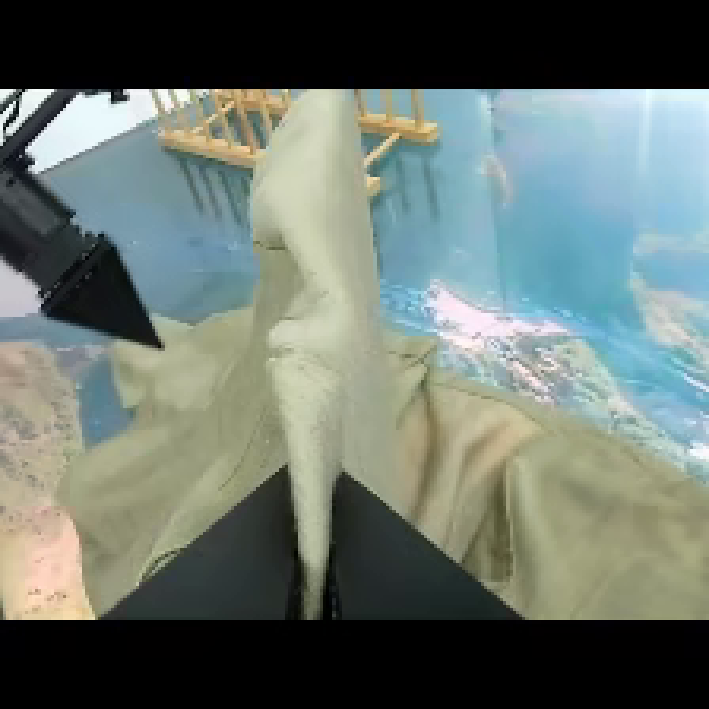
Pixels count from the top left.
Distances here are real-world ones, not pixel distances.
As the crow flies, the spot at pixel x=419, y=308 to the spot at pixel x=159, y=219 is 37.2 cm.
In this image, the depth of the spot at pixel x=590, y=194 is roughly 64.0 cm.
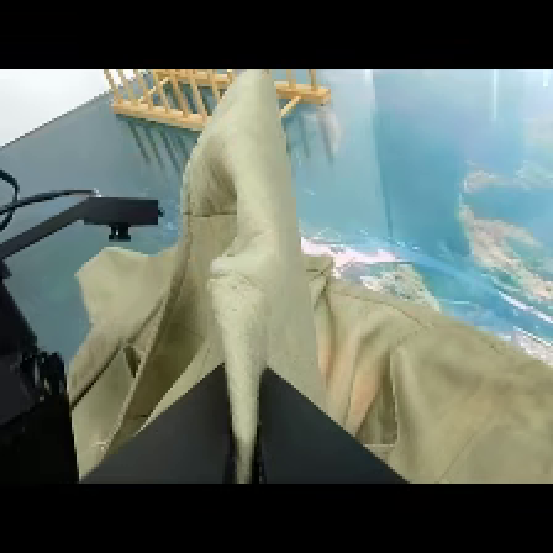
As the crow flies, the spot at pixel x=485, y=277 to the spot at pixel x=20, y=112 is 83.5 cm.
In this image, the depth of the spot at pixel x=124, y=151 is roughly 84.8 cm.
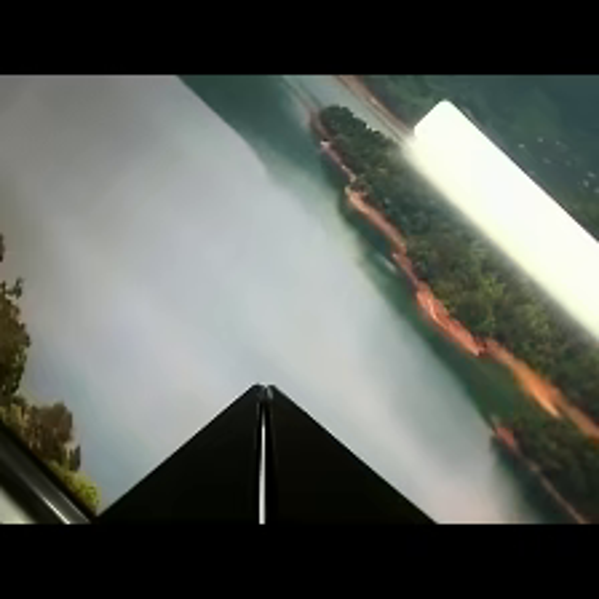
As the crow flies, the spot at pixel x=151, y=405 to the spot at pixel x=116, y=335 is 4.8 cm.
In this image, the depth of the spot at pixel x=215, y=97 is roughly 38.0 cm.
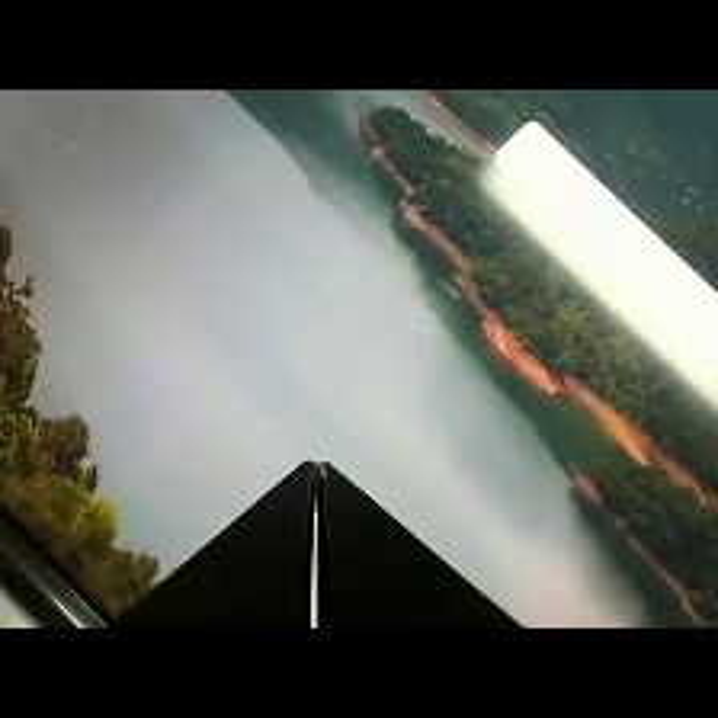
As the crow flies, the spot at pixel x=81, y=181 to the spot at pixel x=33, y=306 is 7.0 cm.
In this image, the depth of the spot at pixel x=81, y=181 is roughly 38.3 cm.
